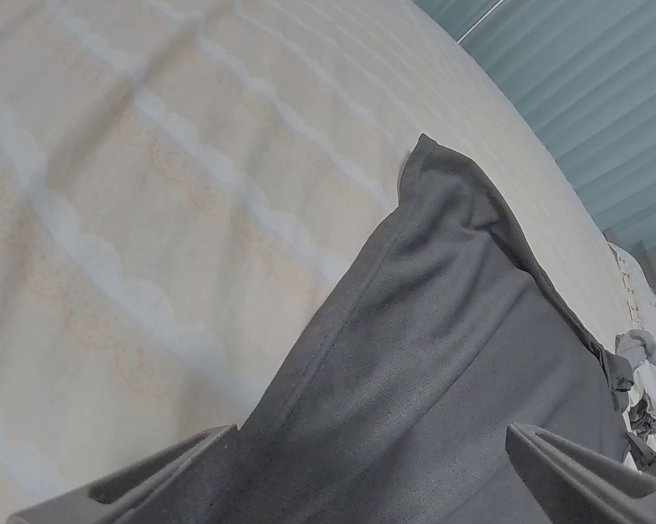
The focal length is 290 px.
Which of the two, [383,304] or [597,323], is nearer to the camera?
[383,304]

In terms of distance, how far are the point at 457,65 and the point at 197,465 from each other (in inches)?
33.96

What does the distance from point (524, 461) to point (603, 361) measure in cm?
44.6

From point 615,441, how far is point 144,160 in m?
0.62

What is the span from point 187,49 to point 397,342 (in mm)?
234

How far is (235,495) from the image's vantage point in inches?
3.35

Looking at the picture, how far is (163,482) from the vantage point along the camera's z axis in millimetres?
55

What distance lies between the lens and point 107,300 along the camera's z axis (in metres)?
0.10

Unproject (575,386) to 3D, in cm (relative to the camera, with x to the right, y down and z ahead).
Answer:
(28.3, 14.1, 24.3)

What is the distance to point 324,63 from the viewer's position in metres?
0.25

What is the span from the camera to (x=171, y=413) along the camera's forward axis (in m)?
0.09

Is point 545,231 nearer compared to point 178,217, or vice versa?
point 178,217

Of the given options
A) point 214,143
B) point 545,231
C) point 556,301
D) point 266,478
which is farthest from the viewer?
point 545,231

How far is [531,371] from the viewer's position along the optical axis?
207mm

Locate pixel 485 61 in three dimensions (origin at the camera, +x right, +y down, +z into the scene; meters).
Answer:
(0.724, -1.001, 1.140)

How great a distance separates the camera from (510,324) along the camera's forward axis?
0.713 feet

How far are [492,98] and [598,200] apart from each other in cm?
111.2

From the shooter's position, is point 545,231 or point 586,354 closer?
point 586,354

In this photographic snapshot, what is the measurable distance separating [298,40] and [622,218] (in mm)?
1877

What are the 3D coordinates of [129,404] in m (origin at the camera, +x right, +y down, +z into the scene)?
(-0.073, 0.048, 0.088)

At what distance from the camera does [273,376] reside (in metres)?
0.12

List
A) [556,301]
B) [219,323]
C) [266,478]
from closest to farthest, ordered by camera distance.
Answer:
[266,478] < [219,323] < [556,301]

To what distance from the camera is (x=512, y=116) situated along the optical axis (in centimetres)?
75.5
